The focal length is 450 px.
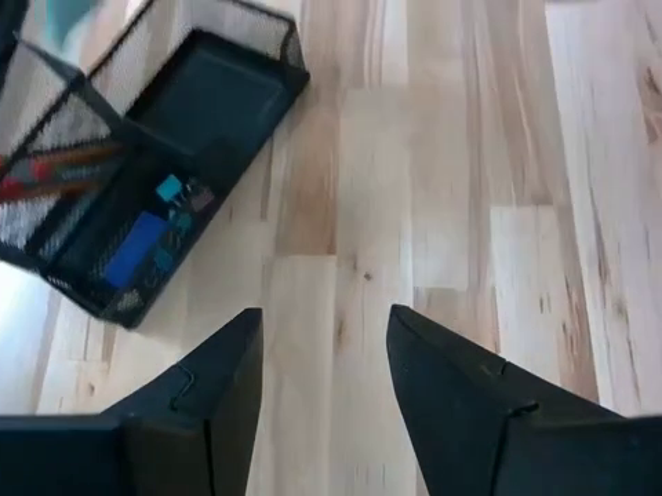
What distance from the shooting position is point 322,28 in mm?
321

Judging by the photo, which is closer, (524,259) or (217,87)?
(524,259)

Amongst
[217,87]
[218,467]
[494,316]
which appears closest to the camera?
[218,467]

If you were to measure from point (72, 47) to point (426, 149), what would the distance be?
29.3cm

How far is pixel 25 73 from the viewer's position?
34.0 cm

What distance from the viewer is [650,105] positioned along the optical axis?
27.6cm

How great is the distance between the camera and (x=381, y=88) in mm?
300

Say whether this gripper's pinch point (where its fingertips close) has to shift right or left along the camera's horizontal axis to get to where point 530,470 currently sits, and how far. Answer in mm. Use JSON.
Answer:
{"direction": "right", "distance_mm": 24}

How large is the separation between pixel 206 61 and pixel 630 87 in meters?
0.28

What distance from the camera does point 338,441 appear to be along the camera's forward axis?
0.23 meters

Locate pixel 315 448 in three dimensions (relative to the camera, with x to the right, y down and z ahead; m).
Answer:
(-0.009, 0.106, 0.234)

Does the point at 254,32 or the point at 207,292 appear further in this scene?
the point at 254,32

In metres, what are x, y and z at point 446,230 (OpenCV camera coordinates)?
(0.066, -0.010, 0.265)

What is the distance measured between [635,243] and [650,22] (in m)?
0.15

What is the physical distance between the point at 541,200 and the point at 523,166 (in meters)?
0.02

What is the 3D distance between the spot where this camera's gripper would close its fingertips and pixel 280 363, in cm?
15.0

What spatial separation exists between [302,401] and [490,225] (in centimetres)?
14.5

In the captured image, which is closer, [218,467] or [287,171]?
[218,467]

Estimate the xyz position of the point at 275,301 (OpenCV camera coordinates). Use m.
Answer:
(-0.033, 0.031, 0.262)

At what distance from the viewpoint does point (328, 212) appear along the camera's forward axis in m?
0.28

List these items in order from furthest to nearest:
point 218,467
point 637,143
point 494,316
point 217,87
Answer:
point 217,87 > point 637,143 > point 494,316 > point 218,467

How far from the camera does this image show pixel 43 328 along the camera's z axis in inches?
10.62

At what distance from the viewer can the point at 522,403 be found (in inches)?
2.53

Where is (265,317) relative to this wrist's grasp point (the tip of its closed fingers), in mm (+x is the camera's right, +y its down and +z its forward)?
(-39, 21, 149)

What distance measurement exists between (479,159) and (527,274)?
0.244 ft

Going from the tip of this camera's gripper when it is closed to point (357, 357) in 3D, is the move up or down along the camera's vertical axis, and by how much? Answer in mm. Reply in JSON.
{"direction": "down", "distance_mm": 40}

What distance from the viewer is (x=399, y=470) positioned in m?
0.23
